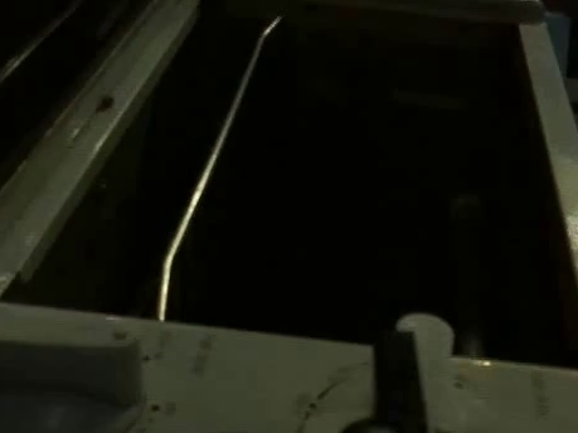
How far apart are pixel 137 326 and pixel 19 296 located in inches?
1.94

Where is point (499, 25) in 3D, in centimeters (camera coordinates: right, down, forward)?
(10.3, -9.3, 45.5)

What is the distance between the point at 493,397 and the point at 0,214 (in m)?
0.139

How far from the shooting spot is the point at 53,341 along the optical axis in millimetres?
181

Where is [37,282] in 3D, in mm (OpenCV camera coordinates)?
(-70, 19, 260)

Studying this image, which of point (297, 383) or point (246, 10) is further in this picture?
point (246, 10)

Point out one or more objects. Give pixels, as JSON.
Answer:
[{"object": "top knob", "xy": [438, 404]}]

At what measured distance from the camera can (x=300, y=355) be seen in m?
0.209

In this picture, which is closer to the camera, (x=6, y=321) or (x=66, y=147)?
(x=6, y=321)

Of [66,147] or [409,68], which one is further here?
[409,68]

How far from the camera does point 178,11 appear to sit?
42.1cm

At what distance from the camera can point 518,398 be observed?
19.8 cm

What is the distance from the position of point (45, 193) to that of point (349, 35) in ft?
0.763

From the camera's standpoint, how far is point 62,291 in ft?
0.942

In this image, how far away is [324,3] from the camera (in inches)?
18.21

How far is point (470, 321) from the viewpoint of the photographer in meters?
0.410

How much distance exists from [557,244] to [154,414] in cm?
15.1

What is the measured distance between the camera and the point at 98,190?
32.9 cm
